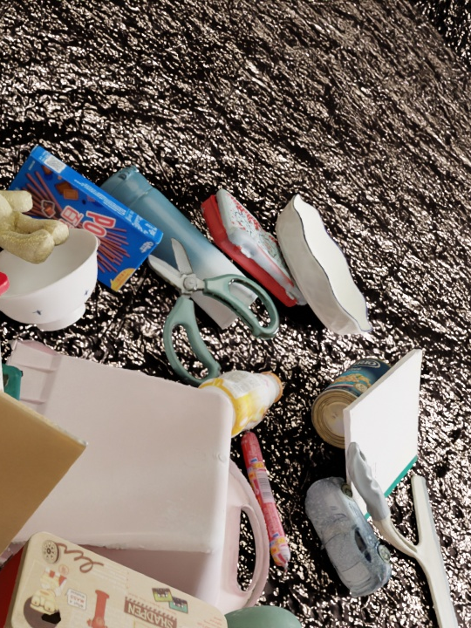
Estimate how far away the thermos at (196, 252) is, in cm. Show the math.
Opposite edges: (112, 175), (246, 307)
Physical span across the line of sight ≈ 21.9 cm
Apparent span = √((246 - 112)² + (307 - 175)²) = 188 px
Focal length ≈ 800 px
Distance from the camera = focal length · physical span / apparent span = 800 · 21.9 / 188 = 93.2 cm
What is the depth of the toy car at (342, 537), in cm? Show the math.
Opposite edges: (313, 482), (379, 588)
Physical span across the line of sight ≈ 12.6 cm
Apparent span = √((379 - 313)² + (588 - 482)²) = 125 px
Distance from the camera = focal length · physical span / apparent span = 800 · 12.6 / 125 = 80.6 cm
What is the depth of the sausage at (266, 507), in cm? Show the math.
Opposite edges: (245, 431), (284, 567)
Physical span across the line of sight ≈ 14.1 cm
Apparent span = √((284 - 245)² + (567 - 431)²) = 141 px
Distance from the camera = focal length · physical span / apparent span = 800 · 14.1 / 141 = 80.0 cm
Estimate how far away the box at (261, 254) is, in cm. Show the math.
Opposite edges: (206, 200), (305, 304)
Physical span across the line of sight ≈ 17.9 cm
Apparent span = √((305 - 206)² + (304 - 200)²) = 144 px
Distance from the camera = focal length · physical span / apparent span = 800 · 17.9 / 144 = 99.4 cm
